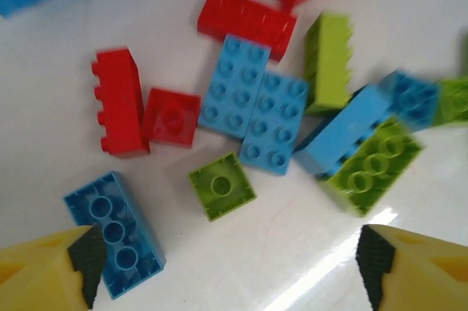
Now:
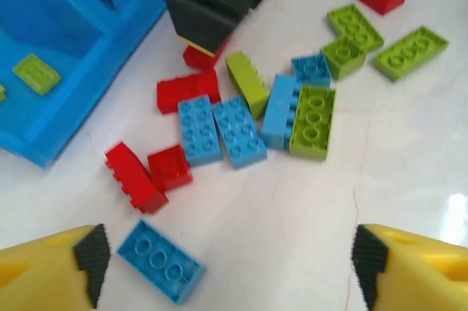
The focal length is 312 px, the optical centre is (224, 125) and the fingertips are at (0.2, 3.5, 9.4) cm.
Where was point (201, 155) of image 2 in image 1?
[218, 127]
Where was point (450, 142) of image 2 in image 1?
out of view
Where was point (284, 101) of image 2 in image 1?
[356, 130]
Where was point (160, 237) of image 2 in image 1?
[123, 201]
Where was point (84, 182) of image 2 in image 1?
[53, 63]
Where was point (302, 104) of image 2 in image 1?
[373, 138]
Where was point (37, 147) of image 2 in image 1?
out of view
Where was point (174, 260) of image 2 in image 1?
[130, 241]
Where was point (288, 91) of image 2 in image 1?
[368, 118]
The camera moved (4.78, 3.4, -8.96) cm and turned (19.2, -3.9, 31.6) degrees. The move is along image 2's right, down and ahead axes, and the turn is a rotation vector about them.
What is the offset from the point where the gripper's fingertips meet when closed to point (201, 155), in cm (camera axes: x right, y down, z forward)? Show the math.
Match in image 1: (218, 127)
Lens distortion: small
Without the rotation = (218, 127) rotated by (-19.2, 3.9, -31.6) degrees = (270, 228)
Shift in y = 228 - 155 = 73 px
Pixels from centre = 228 - 125 = 103 px
Depth = (focal length * move down - pixels from centre * move ahead) / shift = (312 * 3.4 - 103 * (-8.96)) / 73 = (1060.8 - (-922.88)) / 73 = 1983.68 / 73 = 27.2 cm
Right of the camera = (x - centre x) * depth / focal length = (201 - 224) * 27.2 / 312 = -2.0 cm
Down from the camera = (y - centre y) * depth / focal length = (155 - 125) * 27.2 / 312 = 2.6 cm
Offset = (right, down, depth) - fingertips = (-2.0, 2.6, 27.2) - (0.2, 3.5, 9.4) = (-2.2, -0.9, 17.8) cm
If I closed now, would that point be between the fingertips? no
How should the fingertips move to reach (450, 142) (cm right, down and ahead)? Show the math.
Match in image 1: out of view, so can't triangulate
Estimated depth: about 25.9 cm
Right of the camera: about 19.0 cm
Down from the camera: about 1.5 cm
Offset = (right, down, depth) - fingertips = (19.0, 1.5, 25.9) - (0.2, 3.5, 9.4) = (18.8, -2.0, 16.5) cm
If I closed now, would that point be between the fingertips? no
